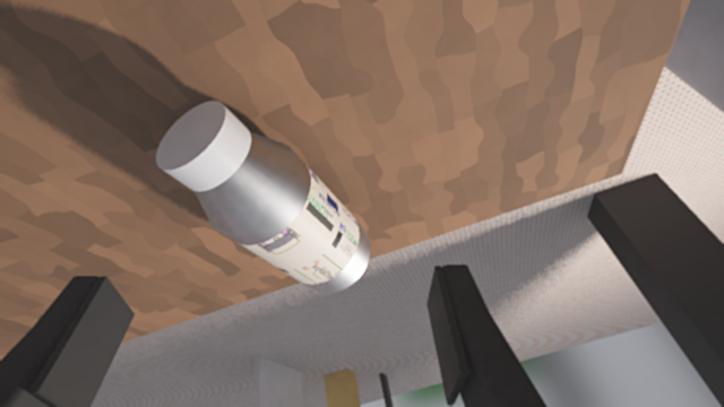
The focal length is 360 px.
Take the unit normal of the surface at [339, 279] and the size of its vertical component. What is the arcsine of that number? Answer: ~77 degrees.
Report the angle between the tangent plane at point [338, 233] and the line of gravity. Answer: ~32 degrees.
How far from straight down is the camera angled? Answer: ~52 degrees.
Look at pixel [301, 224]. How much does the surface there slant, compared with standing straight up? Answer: ~54 degrees.
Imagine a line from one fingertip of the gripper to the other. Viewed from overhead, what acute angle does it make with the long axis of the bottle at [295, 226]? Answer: ~64 degrees.
